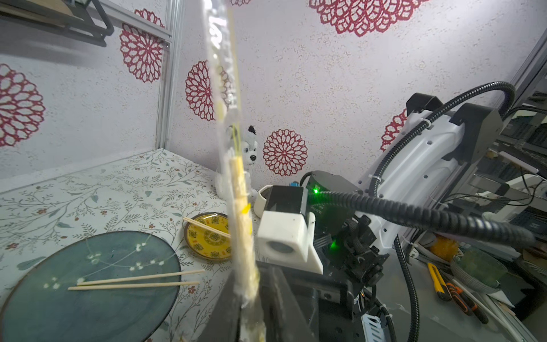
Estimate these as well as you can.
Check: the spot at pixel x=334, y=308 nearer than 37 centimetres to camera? Yes
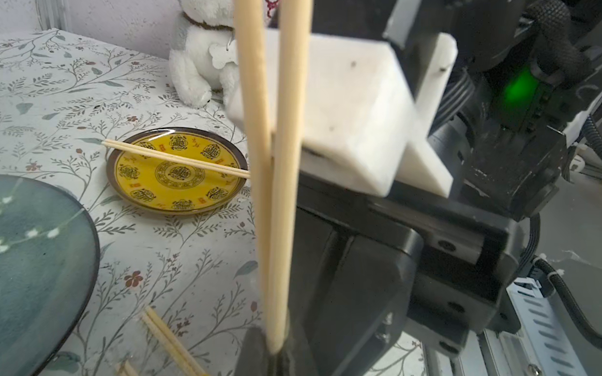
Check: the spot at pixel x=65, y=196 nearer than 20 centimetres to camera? No
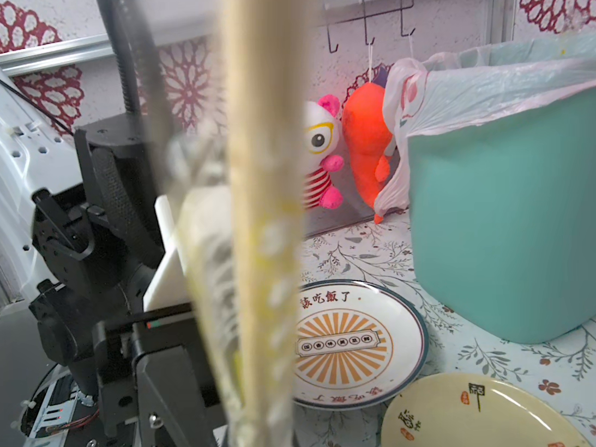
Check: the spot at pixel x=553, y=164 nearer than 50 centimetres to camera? Yes
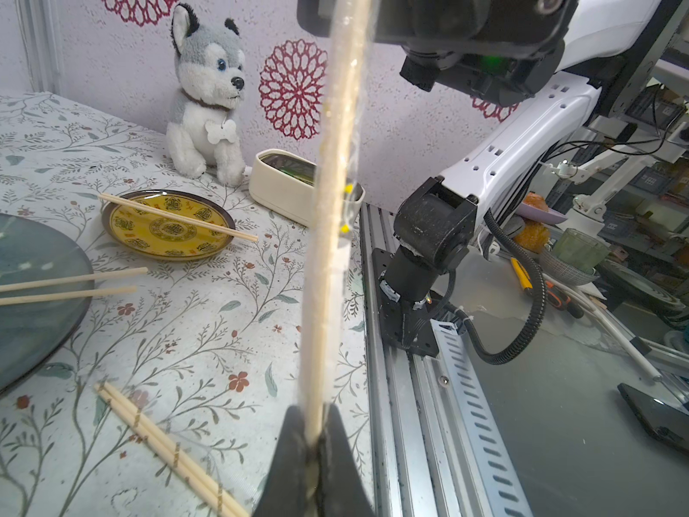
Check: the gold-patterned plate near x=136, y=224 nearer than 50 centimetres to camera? Yes
